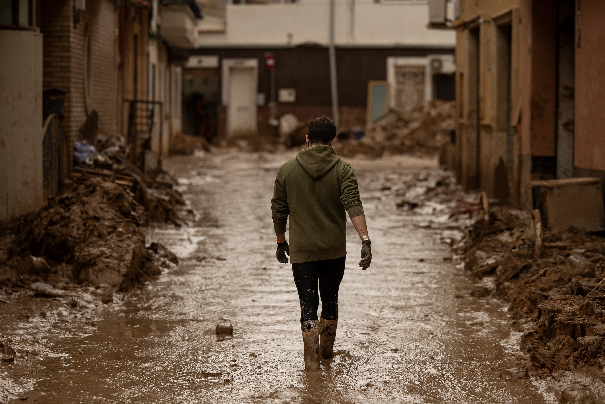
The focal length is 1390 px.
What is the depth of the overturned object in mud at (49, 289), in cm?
1249.9
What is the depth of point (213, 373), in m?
9.003
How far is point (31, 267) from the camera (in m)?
13.434
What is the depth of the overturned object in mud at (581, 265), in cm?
1206.1
